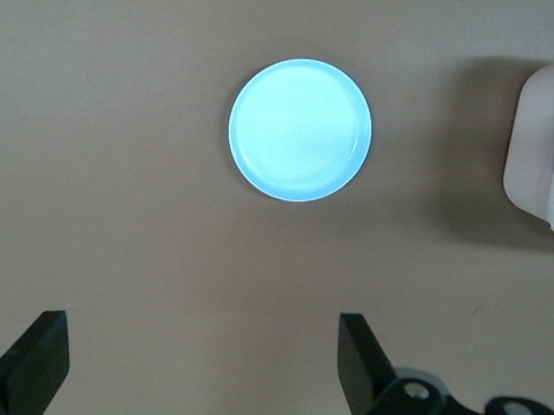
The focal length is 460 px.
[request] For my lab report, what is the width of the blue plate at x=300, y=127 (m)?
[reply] 0.186 m
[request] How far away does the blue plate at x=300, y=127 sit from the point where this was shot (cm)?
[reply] 61.1 cm
